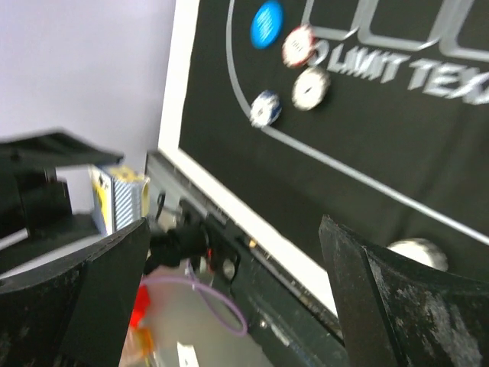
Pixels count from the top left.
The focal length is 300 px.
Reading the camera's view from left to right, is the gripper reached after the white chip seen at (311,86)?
no
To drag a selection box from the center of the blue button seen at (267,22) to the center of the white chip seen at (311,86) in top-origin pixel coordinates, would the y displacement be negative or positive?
positive
